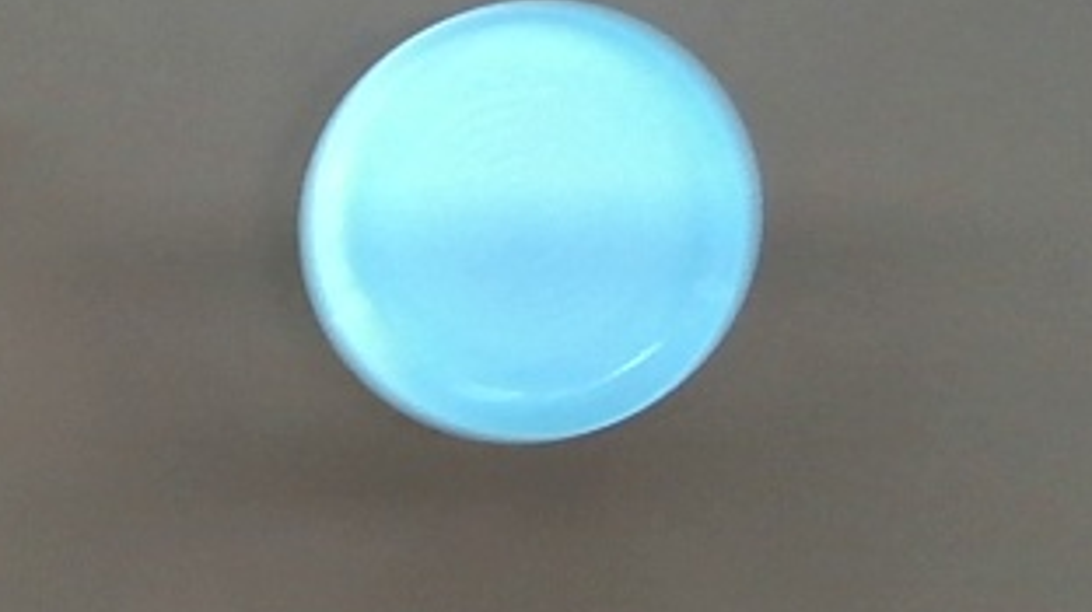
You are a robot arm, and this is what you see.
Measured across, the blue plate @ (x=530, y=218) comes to 18.9 centimeters.
